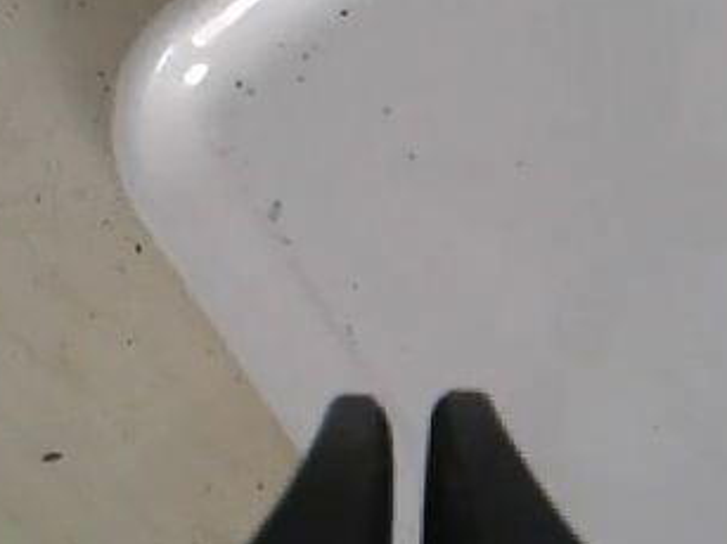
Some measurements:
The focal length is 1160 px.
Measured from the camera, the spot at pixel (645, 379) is 23.3 cm away.
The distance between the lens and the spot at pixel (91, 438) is 26.5 cm.
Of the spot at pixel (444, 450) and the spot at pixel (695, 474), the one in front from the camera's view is the spot at pixel (444, 450).
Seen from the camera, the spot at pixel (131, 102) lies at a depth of 23.9 cm.
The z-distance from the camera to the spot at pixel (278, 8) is 23.0 cm.
